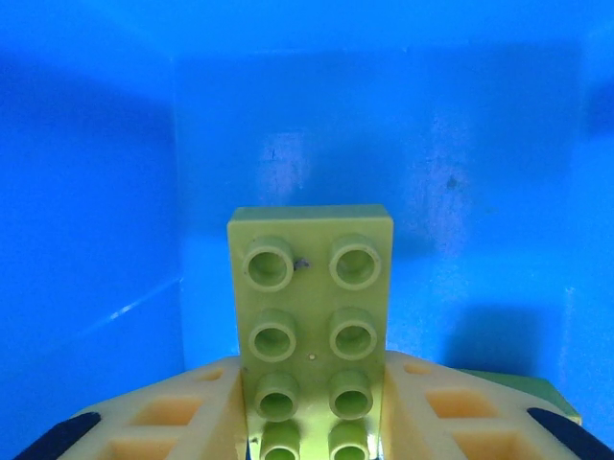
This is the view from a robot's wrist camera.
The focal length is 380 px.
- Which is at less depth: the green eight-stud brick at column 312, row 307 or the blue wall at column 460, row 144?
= green eight-stud brick
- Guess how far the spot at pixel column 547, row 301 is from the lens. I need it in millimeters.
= 119
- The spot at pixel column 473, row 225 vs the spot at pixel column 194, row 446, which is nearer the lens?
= spot at pixel column 194, row 446
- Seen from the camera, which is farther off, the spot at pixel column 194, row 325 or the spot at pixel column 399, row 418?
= spot at pixel column 194, row 325
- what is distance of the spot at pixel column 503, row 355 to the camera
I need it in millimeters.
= 123
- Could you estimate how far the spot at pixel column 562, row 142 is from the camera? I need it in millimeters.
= 110
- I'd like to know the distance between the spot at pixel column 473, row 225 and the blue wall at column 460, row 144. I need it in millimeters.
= 26
